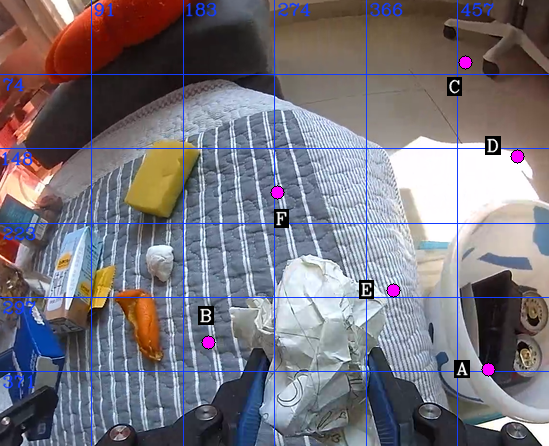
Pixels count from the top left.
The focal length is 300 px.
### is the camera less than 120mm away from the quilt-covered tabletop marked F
Nope

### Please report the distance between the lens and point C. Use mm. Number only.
824

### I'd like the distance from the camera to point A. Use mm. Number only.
197

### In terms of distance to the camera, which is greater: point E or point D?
point D

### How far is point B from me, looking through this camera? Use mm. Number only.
244

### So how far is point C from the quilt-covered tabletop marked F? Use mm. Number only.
1035

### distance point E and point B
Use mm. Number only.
165

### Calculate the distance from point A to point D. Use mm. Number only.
648

